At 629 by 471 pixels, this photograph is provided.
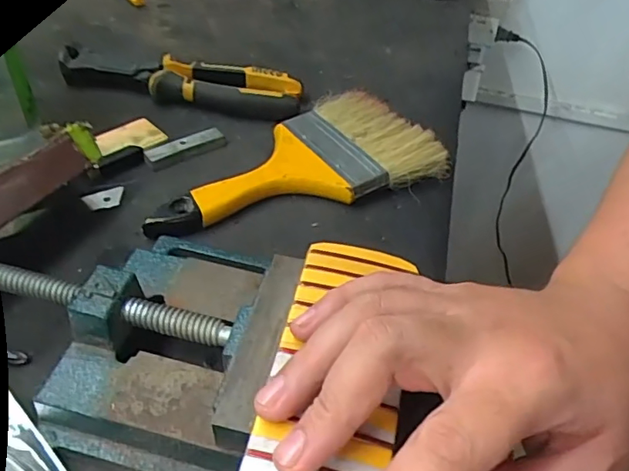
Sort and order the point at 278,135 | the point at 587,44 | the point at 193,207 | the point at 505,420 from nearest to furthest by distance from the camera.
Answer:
the point at 505,420, the point at 193,207, the point at 278,135, the point at 587,44

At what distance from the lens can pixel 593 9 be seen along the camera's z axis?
0.958 m

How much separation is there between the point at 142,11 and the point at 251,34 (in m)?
0.122

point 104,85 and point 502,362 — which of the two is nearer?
point 502,362

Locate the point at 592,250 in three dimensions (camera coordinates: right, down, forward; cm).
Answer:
(14.3, 0.8, 28.0)

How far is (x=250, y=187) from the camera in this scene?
38.4 centimetres

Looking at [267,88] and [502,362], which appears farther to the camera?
[267,88]

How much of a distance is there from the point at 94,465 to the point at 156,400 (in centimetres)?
4.3

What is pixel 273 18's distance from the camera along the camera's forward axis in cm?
61.7

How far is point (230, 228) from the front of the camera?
14.66 inches

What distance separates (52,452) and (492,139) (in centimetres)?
113.0

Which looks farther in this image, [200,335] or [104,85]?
[104,85]

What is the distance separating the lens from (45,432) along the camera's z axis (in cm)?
25.6

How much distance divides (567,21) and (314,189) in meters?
0.804

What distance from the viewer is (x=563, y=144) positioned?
1.043m

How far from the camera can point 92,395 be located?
0.824 ft

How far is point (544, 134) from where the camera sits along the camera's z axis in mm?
1015

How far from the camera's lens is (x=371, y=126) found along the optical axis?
0.441 metres

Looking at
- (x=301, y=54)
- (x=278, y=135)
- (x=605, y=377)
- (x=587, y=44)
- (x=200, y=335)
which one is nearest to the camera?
(x=605, y=377)

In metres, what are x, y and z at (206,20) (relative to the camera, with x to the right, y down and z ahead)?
(-0.114, -0.229, 0.580)

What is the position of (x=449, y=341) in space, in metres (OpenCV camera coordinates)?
(0.049, 0.038, 0.197)

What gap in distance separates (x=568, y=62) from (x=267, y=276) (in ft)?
3.027

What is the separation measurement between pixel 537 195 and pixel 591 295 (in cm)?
94.1
